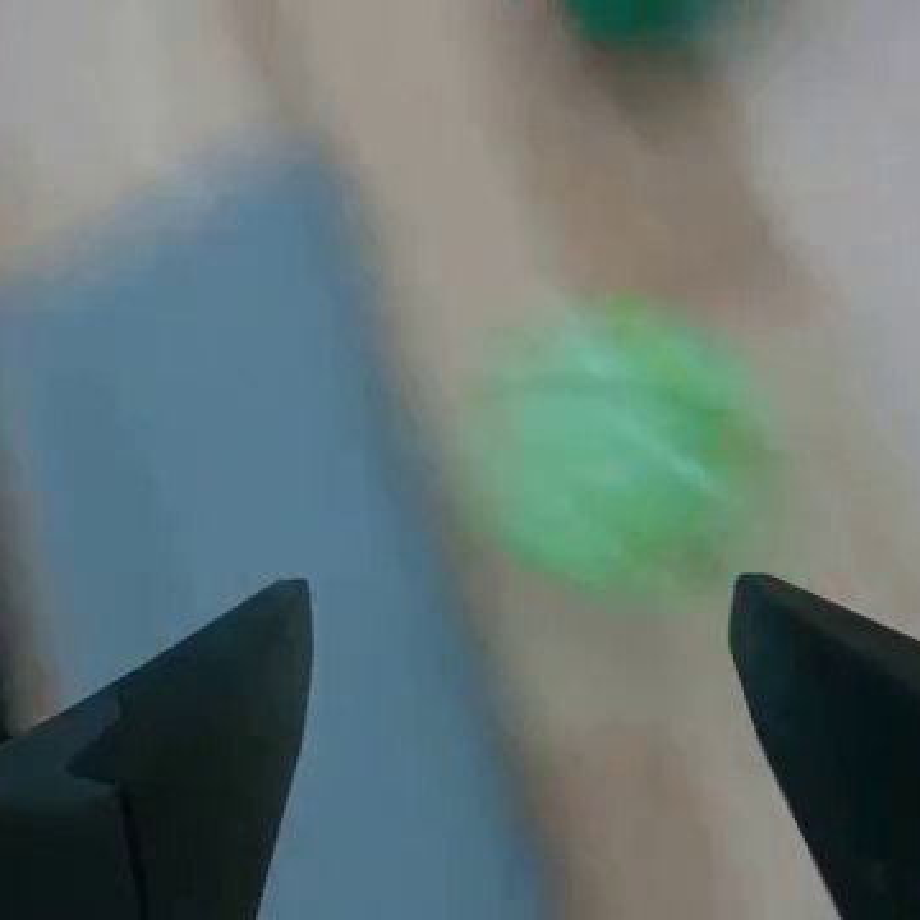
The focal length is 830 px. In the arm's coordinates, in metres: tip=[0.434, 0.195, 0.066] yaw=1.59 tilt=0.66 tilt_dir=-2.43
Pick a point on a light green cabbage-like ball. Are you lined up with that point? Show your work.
Light green cabbage-like ball: at (619, 448)
Spot straight below the gripper: (649, 593)
Offset right in the image ~ 0.001 m
Offset up in the image ~ 0.027 m
Image right, in the arm's axes = (cos(yaw), sin(yaw)) = (cos(1.59), sin(1.59)) = (-0.019, 1.000)
Image up, in the arm's axes = (-sin(yaw), cos(yaw)) = (-1.000, -0.019)
Move = offset right * image right + offset up * image up = 0.001 * (-0.019, 1.000) + 0.027 * (-1.000, -0.019) = (-0.027, 0.000) m
Target = tip + move = (0.434, 0.195) + (-0.027, 0.000) = (0.407, 0.195) m
Length of the move = sqrt((-0.027)**2 + 0.000**2) = 0.027 m
Lined up (within 0.02 m)? 0.027 >= 0.02, so no
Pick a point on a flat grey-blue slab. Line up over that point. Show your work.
Flat grey-blue slab: at (159, 512)
Spot straight below the gripper: (649, 593)
Offset right in the image ~ -0.120 m
Offset up in the image ~ 0.019 m
Image right, in the arm's axes = (cos(yaw), sin(yaw)) = (cos(1.59), sin(1.59)) = (-0.019, 1.000)
Image up, in the arm's axes = (-sin(yaw), cos(yaw)) = (-1.000, -0.019)
Move = offset right * image right + offset up * image up = -0.120 * (-0.019, 1.000) + 0.019 * (-1.000, -0.019) = (-0.017, -0.120) m
Target = tip + move = (0.434, 0.195) + (-0.017, -0.120) = (0.417, 0.075) m
Length of the move = sqrt((-0.017)**2 + (-0.120)**2) = 0.121 m
Lined up before the move (within 0.02 m)? 0.121 >= 0.02, so no
